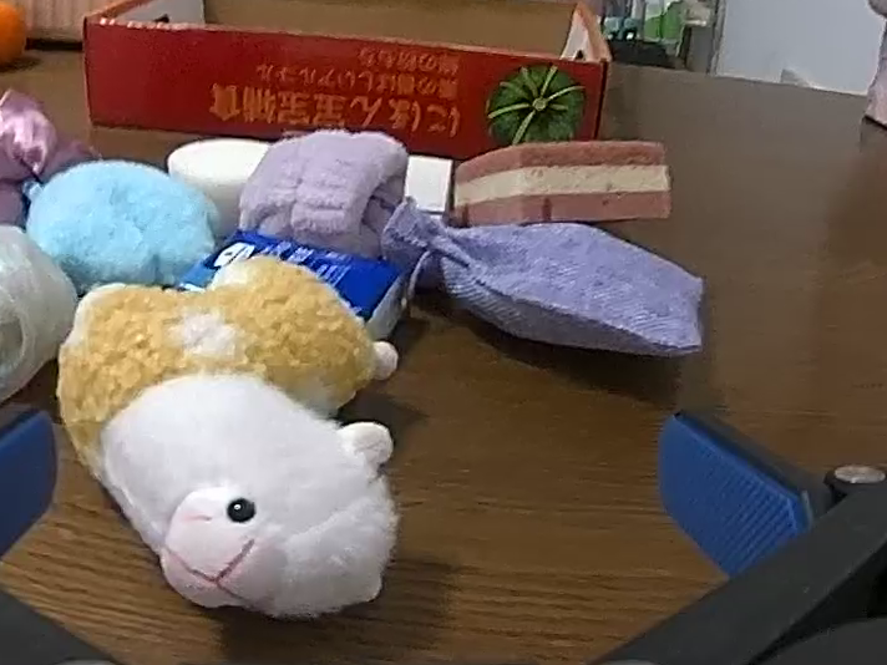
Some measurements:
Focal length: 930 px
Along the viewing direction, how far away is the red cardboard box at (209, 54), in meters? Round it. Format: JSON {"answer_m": 0.56}
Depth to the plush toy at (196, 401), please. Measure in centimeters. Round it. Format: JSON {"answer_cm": 23}
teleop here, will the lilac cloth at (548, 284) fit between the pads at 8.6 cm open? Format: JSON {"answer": true}
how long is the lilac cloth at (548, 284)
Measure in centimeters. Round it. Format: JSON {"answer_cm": 13}
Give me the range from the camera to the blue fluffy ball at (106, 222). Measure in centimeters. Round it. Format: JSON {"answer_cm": 37}
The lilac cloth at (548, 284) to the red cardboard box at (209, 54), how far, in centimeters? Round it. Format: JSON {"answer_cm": 30}
